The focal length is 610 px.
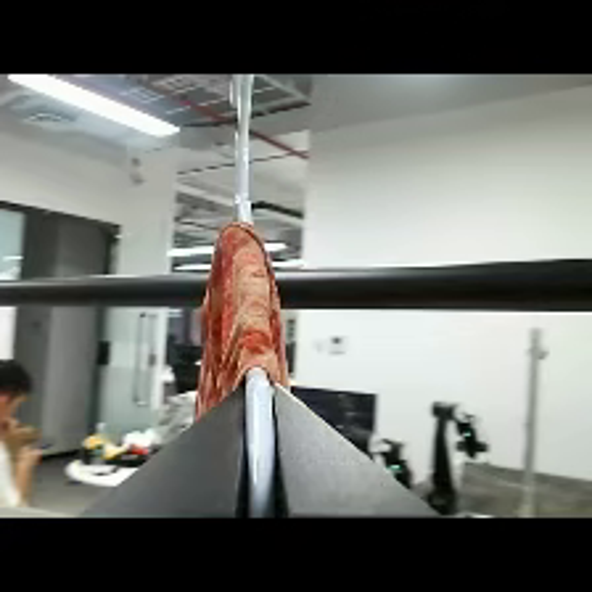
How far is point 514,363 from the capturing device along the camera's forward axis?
95.68 inches

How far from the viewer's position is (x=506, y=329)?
97.56 inches

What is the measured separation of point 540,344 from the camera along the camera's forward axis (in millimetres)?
2384
